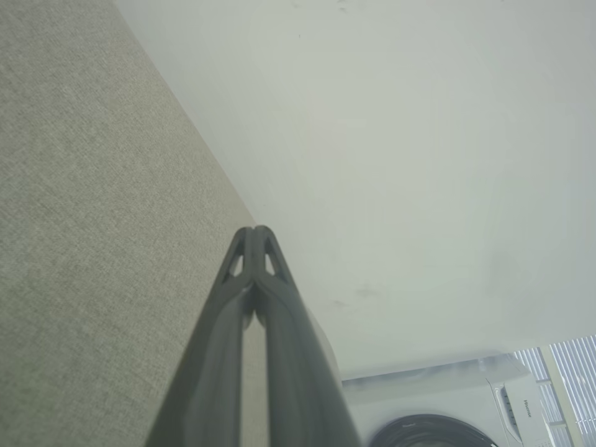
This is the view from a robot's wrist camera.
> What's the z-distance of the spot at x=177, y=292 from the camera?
approximately 23.3 cm
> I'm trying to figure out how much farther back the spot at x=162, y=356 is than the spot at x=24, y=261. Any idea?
approximately 6.7 cm
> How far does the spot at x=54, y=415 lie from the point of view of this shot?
approximately 13.2 cm
